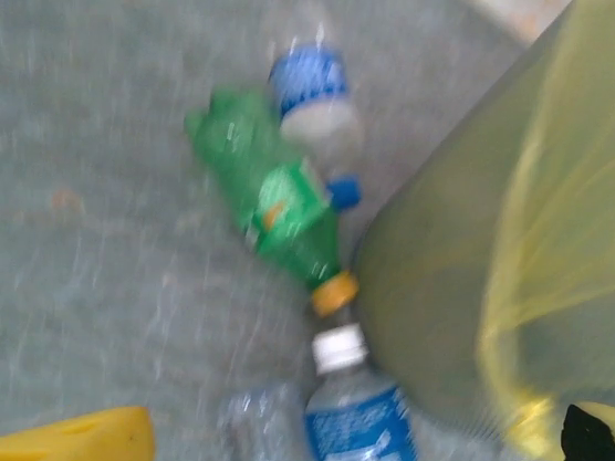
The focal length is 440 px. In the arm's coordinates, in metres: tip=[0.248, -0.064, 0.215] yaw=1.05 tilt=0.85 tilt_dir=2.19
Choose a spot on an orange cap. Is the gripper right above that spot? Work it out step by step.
Orange cap: at (334, 293)
Where the gripper would land: (227, 411)
Error right in the image ≈ 0.064 m
Error up in the image ≈ 0.072 m
Image right, in the arm's axes = (cos(yaw), sin(yaw)) = (cos(1.05), sin(1.05)) = (0.498, 0.867)
Image up, in the arm's axes = (-sin(yaw), cos(yaw)) = (-0.867, 0.498)
Move = error right × image right + error up × image up = 0.064 × (0.498, 0.867) + 0.072 × (-0.867, 0.498) = (-0.031, 0.091) m
New position = tip + move = (0.248, -0.064) + (-0.031, 0.091) = (0.217, 0.027) m
Length of the move = √((-0.031)² + 0.091²) = 0.096 m
Lined up (within 0.02 m)? 0.096 ≥ 0.02, so no
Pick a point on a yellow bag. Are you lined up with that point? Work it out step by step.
Yellow bag: at (597, 221)
Where the gripper would land: (227, 411)
Error right in the image ≈ 0.066 m
Error up in the image ≈ 0.052 m
Image right, in the arm's axes = (cos(yaw), sin(yaw)) = (cos(1.05), sin(1.05)) = (0.498, 0.867)
Image up, in the arm's axes = (-sin(yaw), cos(yaw)) = (-0.867, 0.498)
Move = error right × image right + error up × image up = 0.066 × (0.498, 0.867) + 0.052 × (-0.867, 0.498) = (-0.012, 0.083) m
New position = tip + move = (0.248, -0.064) + (-0.012, 0.083) = (0.236, 0.019) m
Length of the move = √((-0.012)² + 0.083²) = 0.084 m
Lined up (within 0.02 m)? 0.084 ≥ 0.02, so no
